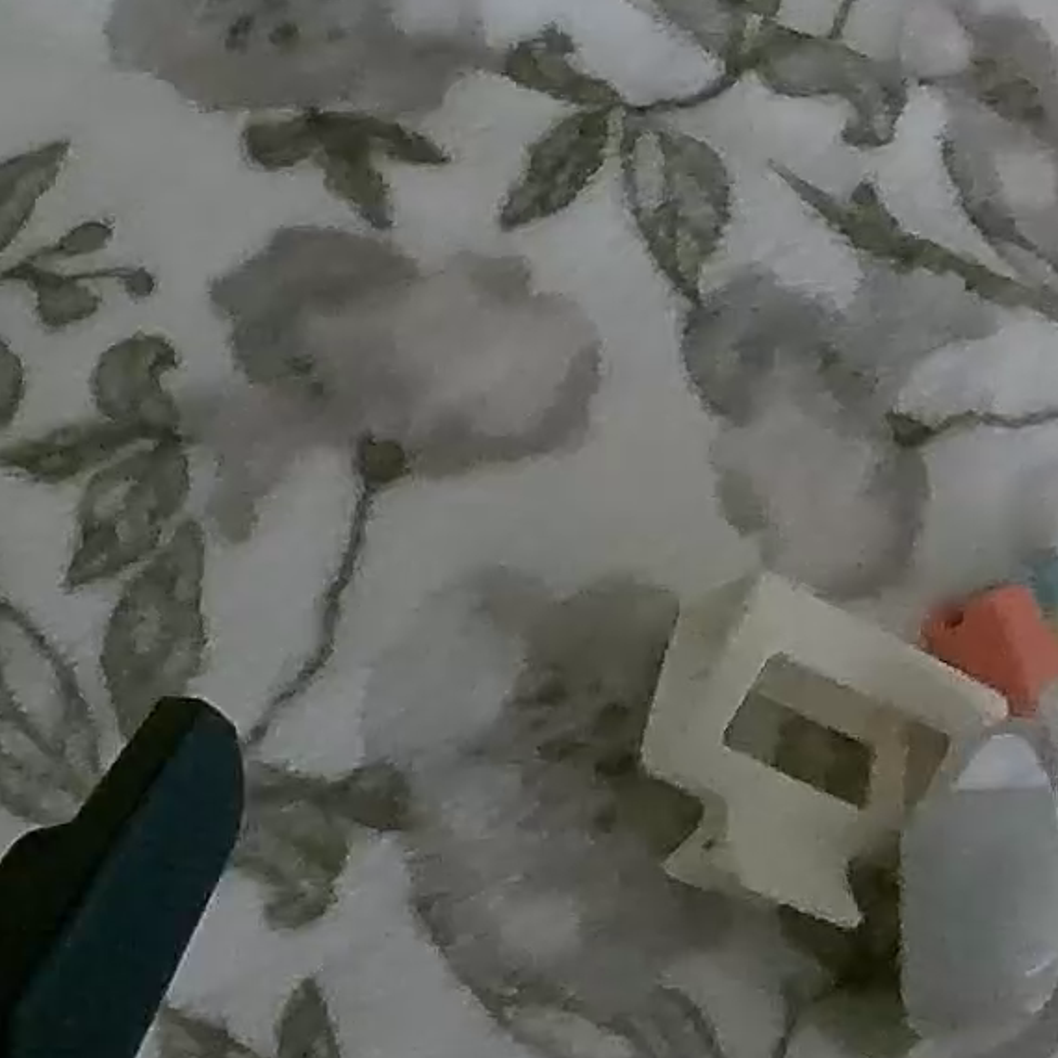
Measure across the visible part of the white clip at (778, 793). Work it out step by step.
Physical span ≈ 4.7 cm
Endpoints: (731, 890), (864, 620)
Span in the image = √((864 - 731)² + (890 - 620)²) = 301 px
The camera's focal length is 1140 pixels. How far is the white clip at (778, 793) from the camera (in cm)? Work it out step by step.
Depth = focal length · physical span / span in the image = 1140 · 4.7 / 301 = 17.8 cm
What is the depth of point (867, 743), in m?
0.200
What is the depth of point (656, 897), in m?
0.182
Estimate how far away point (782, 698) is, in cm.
19.8
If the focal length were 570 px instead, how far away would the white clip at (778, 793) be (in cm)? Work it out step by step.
Depth = focal length · physical span / span in the image = 570 · 4.7 / 301 = 8.9 cm
